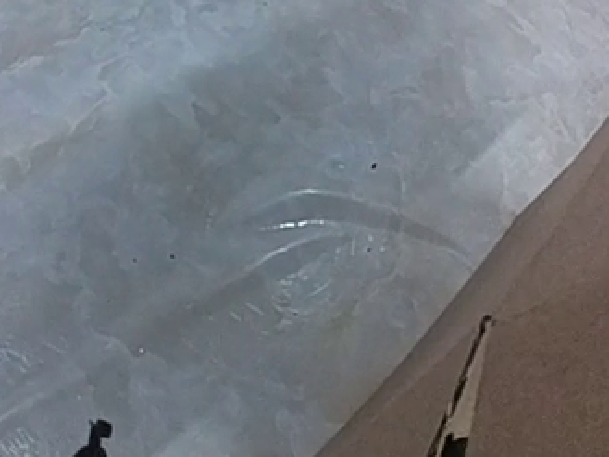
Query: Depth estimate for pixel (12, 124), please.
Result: 9.6 in
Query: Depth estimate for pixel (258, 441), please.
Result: 8.7 in
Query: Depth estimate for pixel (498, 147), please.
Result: 12.8 in
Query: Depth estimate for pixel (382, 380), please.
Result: 9.7 in
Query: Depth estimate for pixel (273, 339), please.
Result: 9.4 in
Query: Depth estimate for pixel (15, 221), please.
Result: 8.9 in
